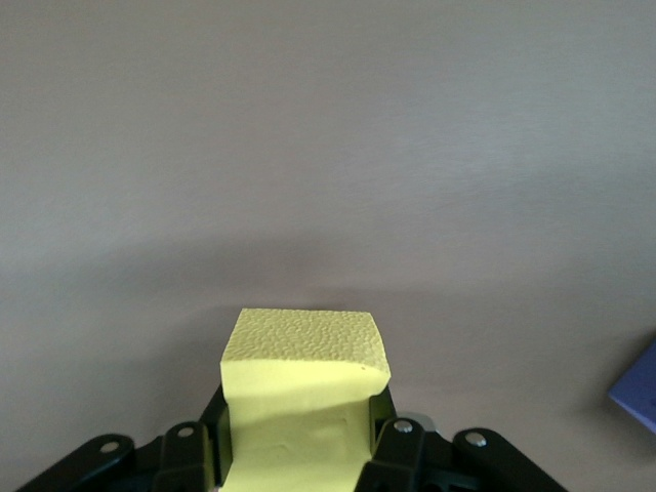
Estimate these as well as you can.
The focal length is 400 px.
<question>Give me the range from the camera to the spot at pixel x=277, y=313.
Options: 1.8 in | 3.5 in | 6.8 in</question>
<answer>6.8 in</answer>
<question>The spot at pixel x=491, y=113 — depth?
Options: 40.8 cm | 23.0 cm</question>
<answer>23.0 cm</answer>
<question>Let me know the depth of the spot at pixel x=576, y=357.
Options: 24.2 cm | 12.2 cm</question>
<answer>24.2 cm</answer>
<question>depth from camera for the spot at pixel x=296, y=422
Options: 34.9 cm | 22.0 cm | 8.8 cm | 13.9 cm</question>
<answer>13.9 cm</answer>
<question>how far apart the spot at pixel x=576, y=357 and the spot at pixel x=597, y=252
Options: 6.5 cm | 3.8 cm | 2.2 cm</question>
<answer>6.5 cm</answer>
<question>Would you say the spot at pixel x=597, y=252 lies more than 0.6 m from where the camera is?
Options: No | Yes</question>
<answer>No</answer>
